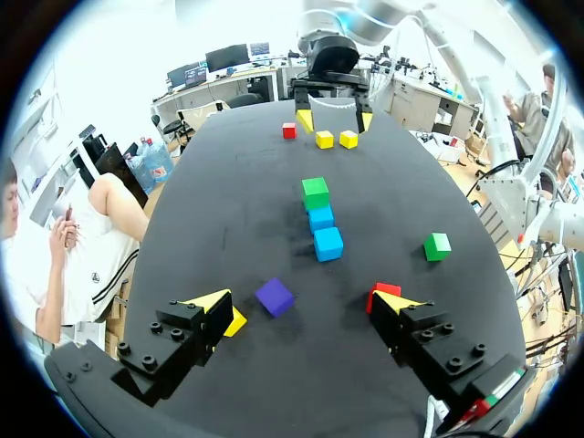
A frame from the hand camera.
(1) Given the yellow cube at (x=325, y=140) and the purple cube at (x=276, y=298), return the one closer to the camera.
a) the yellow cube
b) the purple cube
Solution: b
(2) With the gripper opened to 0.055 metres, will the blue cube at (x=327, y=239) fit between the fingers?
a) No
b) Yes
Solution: b
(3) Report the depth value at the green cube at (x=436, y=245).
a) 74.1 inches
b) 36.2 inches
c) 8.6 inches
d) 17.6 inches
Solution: c
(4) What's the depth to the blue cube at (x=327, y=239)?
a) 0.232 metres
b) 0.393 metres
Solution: a
